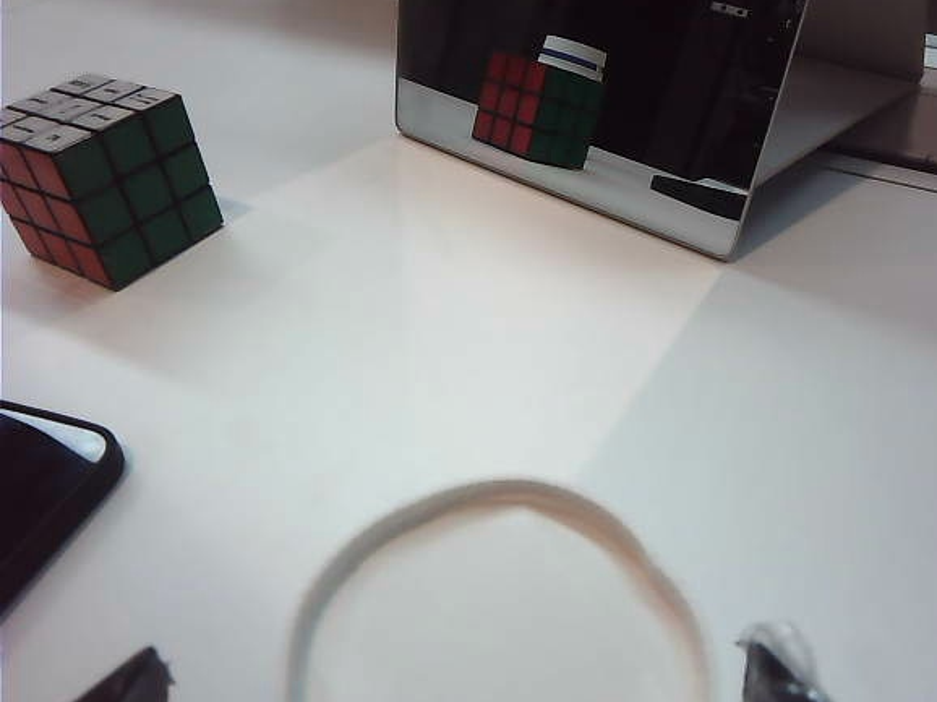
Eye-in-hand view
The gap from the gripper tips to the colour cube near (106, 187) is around 25.0 cm.
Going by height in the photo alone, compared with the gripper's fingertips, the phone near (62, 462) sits higher.
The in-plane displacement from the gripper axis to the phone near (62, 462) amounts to 12.7 cm to the left and 5.3 cm down.
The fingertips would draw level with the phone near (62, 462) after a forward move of 10.2 cm.
